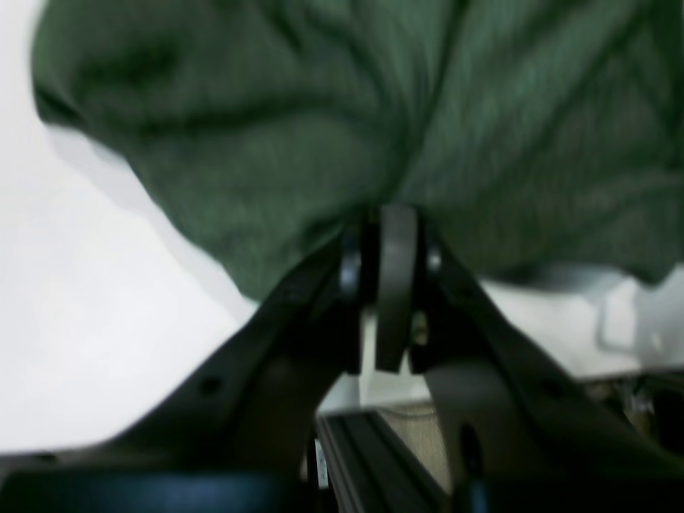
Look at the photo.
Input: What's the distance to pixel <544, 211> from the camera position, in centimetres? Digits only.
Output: 15.1
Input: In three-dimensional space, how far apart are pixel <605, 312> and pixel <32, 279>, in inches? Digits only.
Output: 9.2
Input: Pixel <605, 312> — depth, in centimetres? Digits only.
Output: 17.0
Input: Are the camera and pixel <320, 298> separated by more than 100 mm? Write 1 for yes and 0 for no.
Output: 0
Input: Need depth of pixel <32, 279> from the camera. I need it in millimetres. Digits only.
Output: 146
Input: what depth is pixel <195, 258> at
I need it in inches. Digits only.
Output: 5.9
